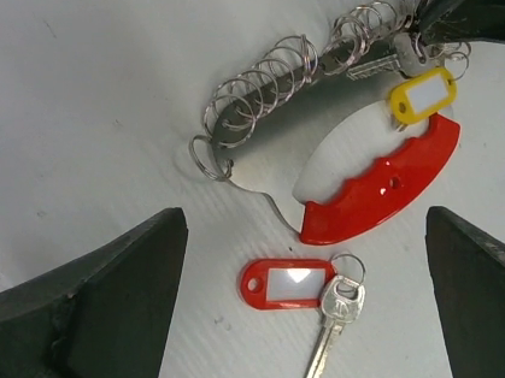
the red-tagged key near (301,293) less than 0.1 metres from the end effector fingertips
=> yes
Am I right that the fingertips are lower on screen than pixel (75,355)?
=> no
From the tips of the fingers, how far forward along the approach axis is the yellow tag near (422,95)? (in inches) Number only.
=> 4.2
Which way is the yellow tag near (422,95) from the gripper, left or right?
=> right
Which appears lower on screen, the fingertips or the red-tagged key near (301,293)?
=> the red-tagged key near (301,293)
